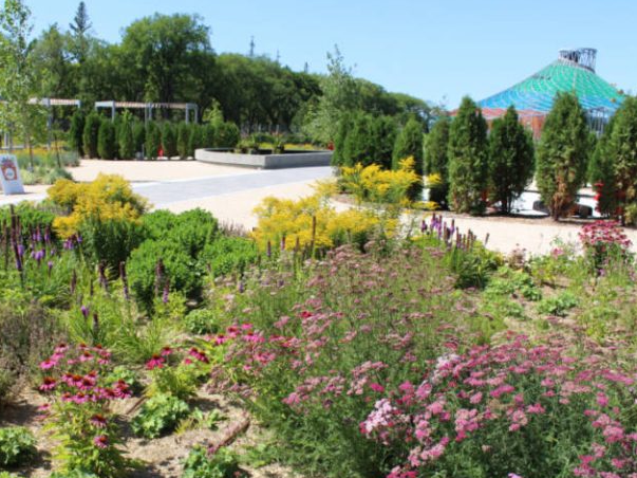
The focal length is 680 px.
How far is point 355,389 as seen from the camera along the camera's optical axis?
2926mm

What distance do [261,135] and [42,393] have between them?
37.8m

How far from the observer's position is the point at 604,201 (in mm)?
12566

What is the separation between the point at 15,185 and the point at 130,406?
12720 mm

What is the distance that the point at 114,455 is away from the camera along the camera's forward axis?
3375mm

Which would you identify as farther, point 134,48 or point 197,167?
point 134,48

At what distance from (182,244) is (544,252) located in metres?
5.19

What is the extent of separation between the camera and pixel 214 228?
25.1 feet

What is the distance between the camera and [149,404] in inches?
160

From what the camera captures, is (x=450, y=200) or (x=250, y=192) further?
(x=250, y=192)

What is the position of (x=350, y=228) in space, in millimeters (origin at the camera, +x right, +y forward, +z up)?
(344, 7411, 108)

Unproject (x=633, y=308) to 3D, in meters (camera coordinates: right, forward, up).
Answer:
(2.67, 5.83, -0.59)

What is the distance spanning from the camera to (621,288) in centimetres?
635

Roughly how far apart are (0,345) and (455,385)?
3.37 m

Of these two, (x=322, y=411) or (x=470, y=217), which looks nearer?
(x=322, y=411)

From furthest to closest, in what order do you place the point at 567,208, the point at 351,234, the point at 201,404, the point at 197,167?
the point at 197,167, the point at 567,208, the point at 351,234, the point at 201,404

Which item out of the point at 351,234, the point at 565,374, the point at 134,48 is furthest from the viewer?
the point at 134,48

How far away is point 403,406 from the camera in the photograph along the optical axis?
2982 mm

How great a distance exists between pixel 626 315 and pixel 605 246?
193cm

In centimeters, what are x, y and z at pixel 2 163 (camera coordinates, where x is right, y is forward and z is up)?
(-712, 1522, 170)

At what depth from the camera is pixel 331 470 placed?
3.36 metres

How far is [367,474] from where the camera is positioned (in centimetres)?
325

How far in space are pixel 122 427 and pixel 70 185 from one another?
5758 millimetres
